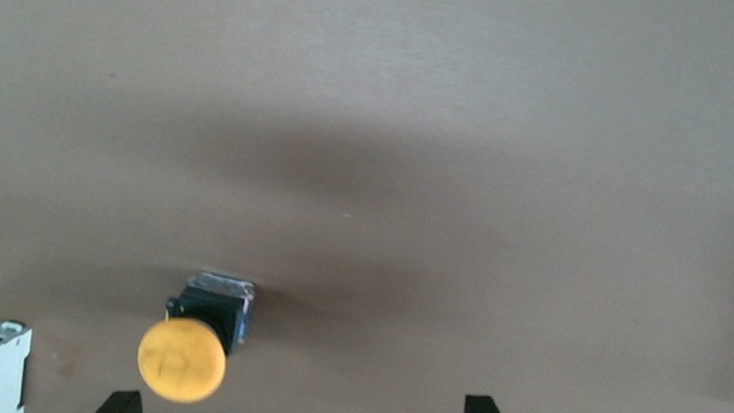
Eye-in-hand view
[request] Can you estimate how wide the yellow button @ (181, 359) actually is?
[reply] About 3.8cm, judging by the image.
